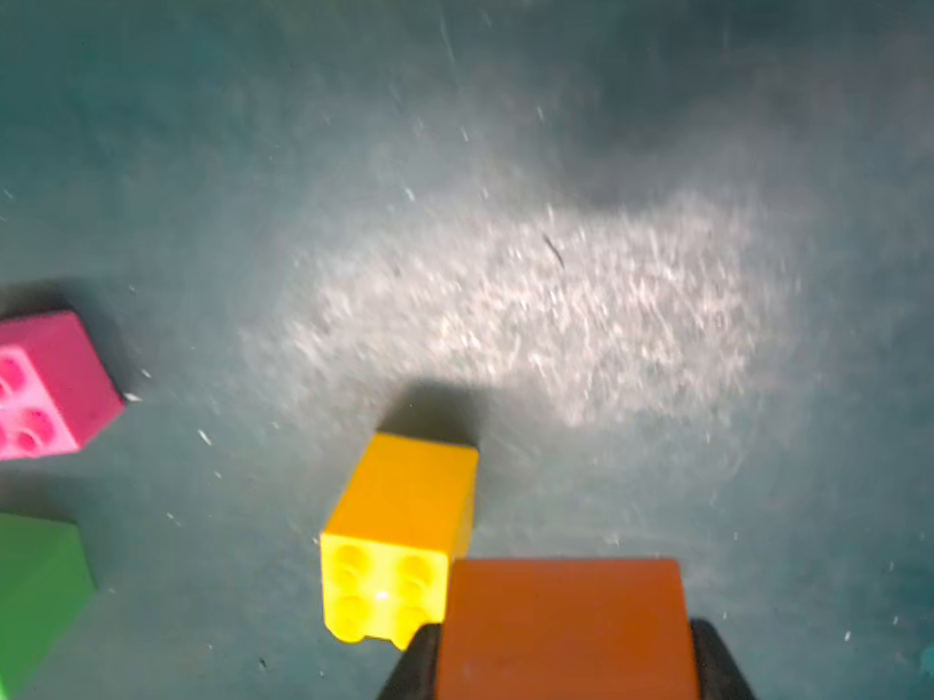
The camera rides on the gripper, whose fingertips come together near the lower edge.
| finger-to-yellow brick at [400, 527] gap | 81 mm |
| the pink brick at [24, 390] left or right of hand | Left |
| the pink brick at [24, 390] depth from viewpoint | 176 mm |
